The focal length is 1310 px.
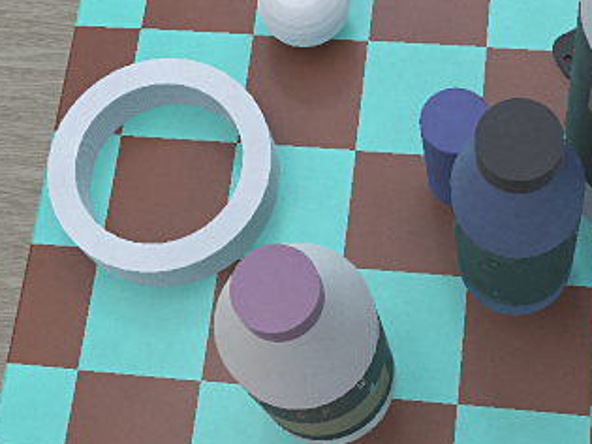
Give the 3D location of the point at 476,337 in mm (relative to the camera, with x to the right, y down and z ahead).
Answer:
(77, 49, 560)

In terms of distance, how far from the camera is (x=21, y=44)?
1536 millimetres

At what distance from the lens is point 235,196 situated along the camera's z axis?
0.571 meters

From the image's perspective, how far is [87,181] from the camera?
60.4 cm

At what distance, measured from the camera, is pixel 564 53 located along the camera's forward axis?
0.592 m

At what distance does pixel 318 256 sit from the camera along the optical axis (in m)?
0.464

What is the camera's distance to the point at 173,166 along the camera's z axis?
1.988 feet

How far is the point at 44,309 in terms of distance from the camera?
23.35 inches

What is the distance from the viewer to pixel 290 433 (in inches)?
21.67

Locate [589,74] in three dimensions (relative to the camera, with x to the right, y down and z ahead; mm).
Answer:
(102, -51, 450)

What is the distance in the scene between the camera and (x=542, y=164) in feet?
1.414

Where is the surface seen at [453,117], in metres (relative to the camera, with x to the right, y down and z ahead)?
(0.063, -0.042, 0.522)
